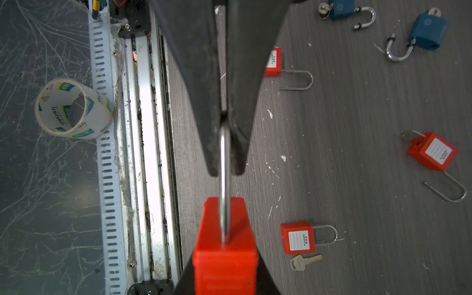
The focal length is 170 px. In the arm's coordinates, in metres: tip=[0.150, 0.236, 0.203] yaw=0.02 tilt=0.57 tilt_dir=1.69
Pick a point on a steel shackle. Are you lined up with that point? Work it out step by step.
Steel shackle: pixel (225, 186)
Going straight down, the gripper lands at: (224, 243)
Error right in the picture: about 0.003 m
Error up in the picture: about 0.034 m
Picture right, in the arm's axes = (cos(yaw), sin(yaw)) = (cos(0.02), sin(0.02)) = (1.000, 0.020)
Picture up, in the arm's axes = (-sin(yaw), cos(yaw)) = (-0.020, 1.000)
Move = error right * picture right + error up * picture up = 0.003 * (1.000, 0.020) + 0.034 * (-0.020, 1.000) = (0.002, 0.034) m
Target = tip + move = (0.150, 0.236) + (0.002, 0.034) = (0.152, 0.270) m
Length of the move = sqrt(0.002^2 + 0.034^2) = 0.034 m
Lined up (within 0.02 m)? 0.034 >= 0.02, so no
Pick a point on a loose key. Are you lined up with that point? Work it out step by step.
Loose key: pixel (305, 261)
Going straight down, the gripper lands at: (224, 243)
Error right in the picture: about 0.122 m
Error up in the picture: about -0.105 m
Picture right, in the arm's axes = (cos(yaw), sin(yaw)) = (cos(0.02), sin(0.02)) = (1.000, 0.020)
Picture up, in the arm's axes = (-sin(yaw), cos(yaw)) = (-0.020, 1.000)
Move = error right * picture right + error up * picture up = 0.122 * (1.000, 0.020) + (-0.105) * (-0.020, 1.000) = (0.124, -0.103) m
Target = tip + move = (0.150, 0.236) + (0.124, -0.103) = (0.274, 0.133) m
Length of the move = sqrt(0.124^2 + (-0.103)^2) = 0.161 m
Lined up (within 0.02 m)? 0.161 >= 0.02, so no
